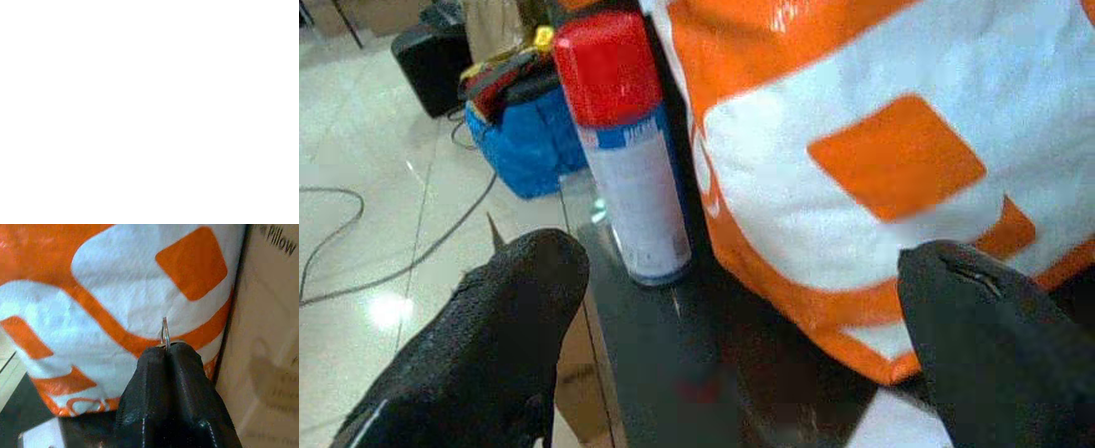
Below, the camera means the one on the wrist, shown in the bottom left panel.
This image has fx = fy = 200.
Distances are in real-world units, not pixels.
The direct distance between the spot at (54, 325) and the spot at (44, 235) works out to 9 centimetres.
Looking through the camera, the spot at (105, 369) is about 24 centimetres away.
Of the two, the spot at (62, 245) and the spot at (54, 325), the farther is the spot at (54, 325).
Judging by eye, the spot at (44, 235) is 16 centimetres from the camera.
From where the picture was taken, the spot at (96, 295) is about 19 centimetres away.
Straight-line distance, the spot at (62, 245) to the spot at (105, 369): 14 centimetres.
